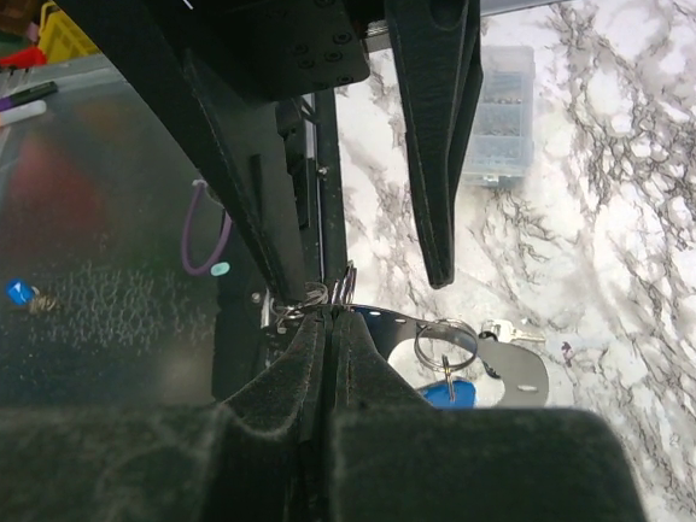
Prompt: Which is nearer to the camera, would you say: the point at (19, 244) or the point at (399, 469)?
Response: The point at (399, 469).

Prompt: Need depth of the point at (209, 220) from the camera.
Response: 61.2 centimeters.

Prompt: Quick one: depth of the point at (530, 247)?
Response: 51.2 centimeters.

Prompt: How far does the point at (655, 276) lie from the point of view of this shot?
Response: 47.1 centimeters.

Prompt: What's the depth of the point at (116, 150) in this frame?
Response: 71.0 centimeters.

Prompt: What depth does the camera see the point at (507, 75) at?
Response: 59.5 centimeters.

